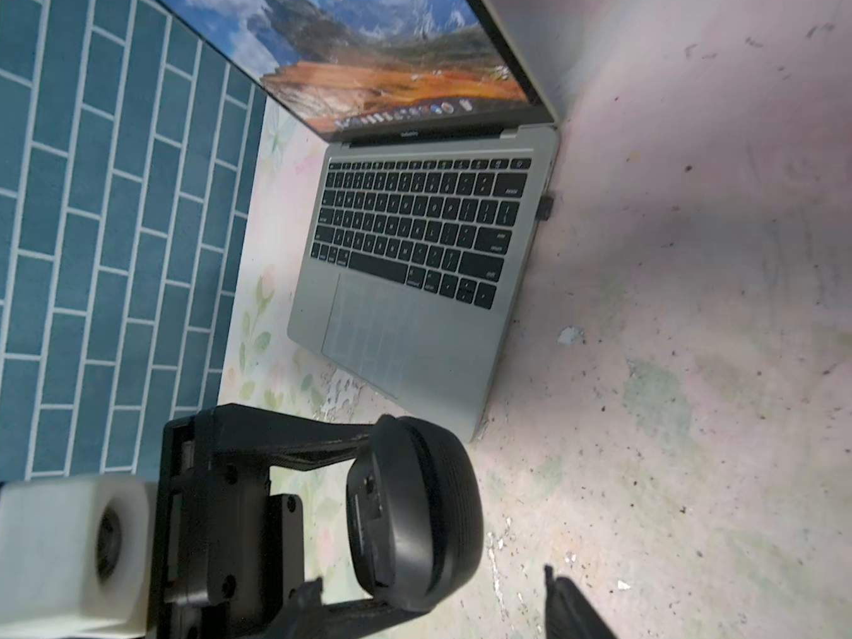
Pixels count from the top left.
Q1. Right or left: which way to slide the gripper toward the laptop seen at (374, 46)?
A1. Left for the laptop seen at (374, 46).

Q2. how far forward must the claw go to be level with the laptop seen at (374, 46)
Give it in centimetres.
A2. Roughly 26.9 cm.

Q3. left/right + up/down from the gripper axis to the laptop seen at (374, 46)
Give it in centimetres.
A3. Go 3.5 cm to the left and 13.1 cm up.

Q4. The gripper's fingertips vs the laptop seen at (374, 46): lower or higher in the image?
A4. The gripper's fingertips are lower in the image.

